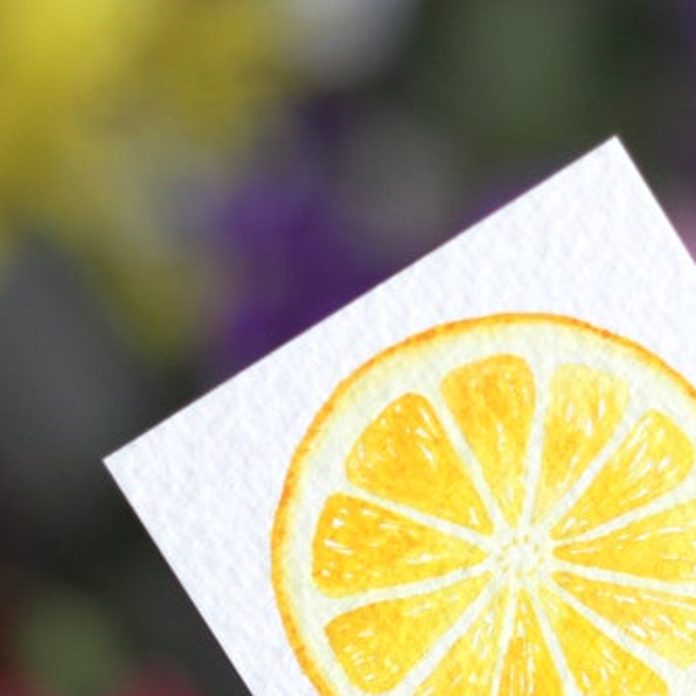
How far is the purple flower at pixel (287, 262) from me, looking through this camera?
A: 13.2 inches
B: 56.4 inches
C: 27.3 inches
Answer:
A: 13.2 inches
